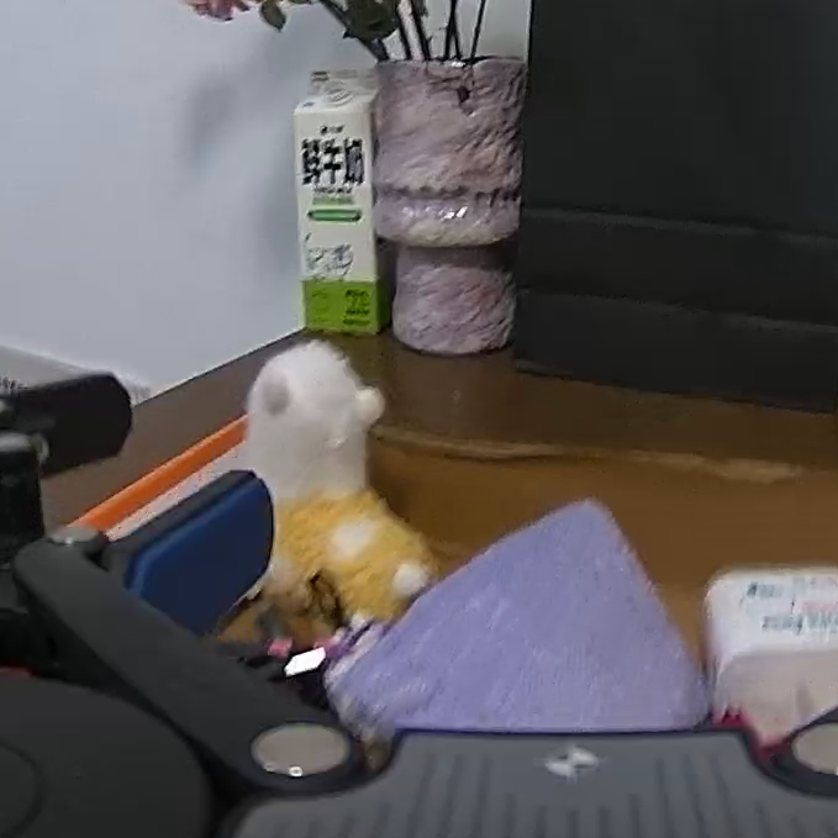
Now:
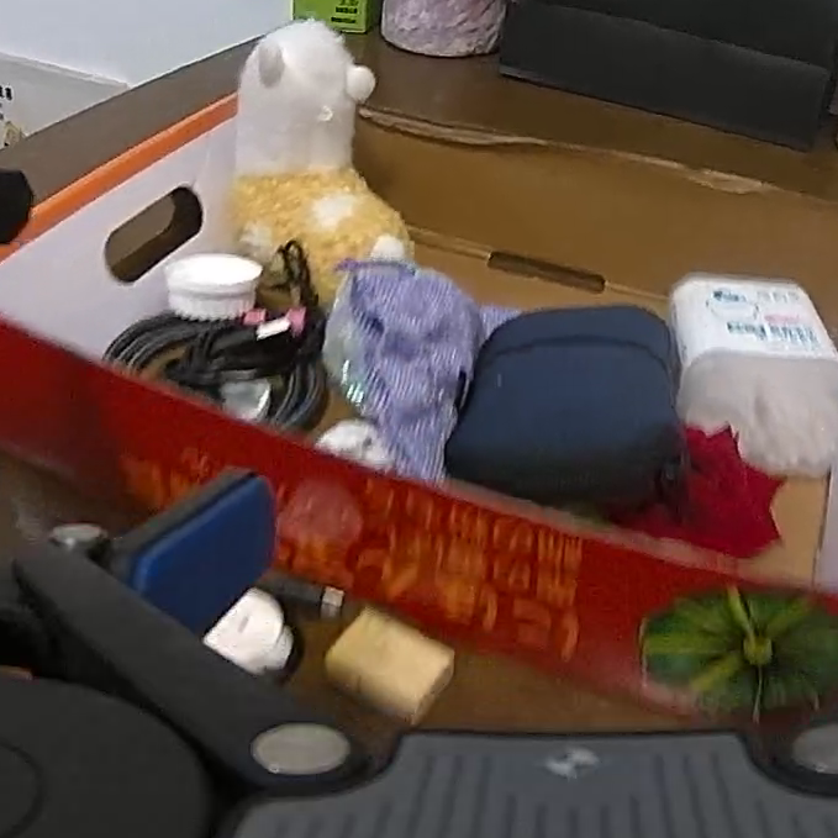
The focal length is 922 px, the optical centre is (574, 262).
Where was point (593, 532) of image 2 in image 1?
out of view
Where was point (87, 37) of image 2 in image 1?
[102, 339]
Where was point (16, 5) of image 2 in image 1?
[31, 304]
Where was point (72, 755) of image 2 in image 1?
on the gripper
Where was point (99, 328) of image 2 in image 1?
hidden
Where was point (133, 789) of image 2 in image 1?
on the gripper
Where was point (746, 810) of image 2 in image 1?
on the gripper
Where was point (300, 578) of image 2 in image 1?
out of view
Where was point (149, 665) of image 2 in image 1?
on the gripper
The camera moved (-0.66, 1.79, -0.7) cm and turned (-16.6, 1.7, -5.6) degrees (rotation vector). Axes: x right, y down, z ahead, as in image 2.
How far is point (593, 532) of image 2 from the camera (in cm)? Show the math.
Same point in image 1: out of view, so can't triangulate
Estimated depth ≈ 21.7 cm
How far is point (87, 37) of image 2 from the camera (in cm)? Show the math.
Same point in image 1: (102, 339)
Lens distortion: too large to triangulate
Estimated depth ≈ 105.5 cm
